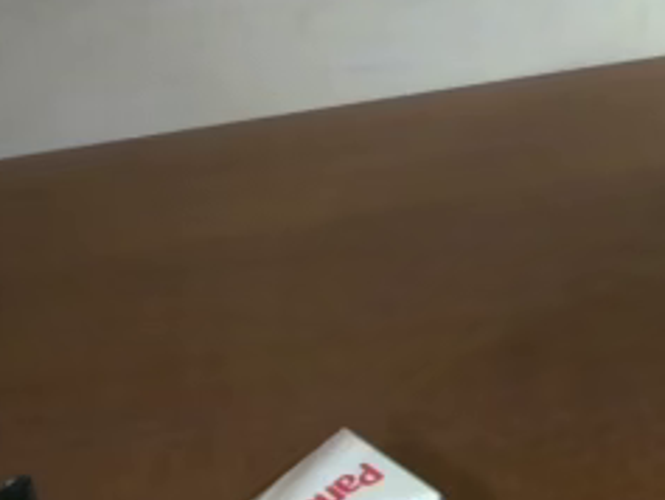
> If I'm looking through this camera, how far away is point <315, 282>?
45.3 centimeters
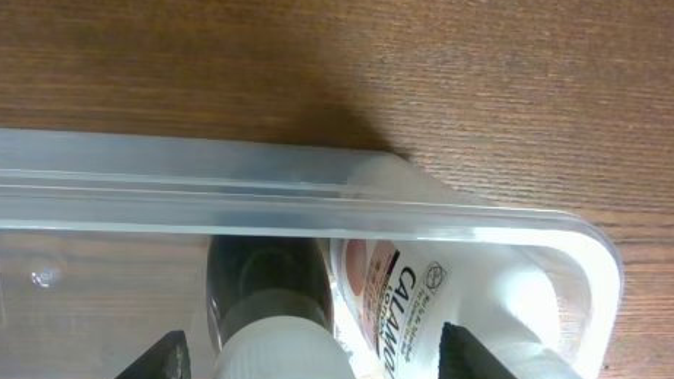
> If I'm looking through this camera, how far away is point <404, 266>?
12.8 centimeters
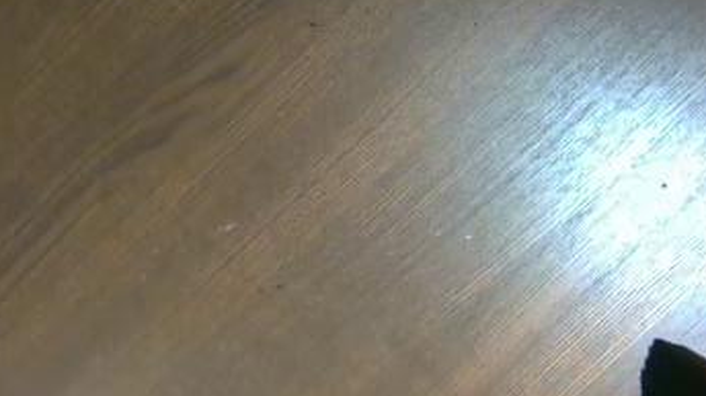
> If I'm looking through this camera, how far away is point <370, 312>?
39.4 centimeters
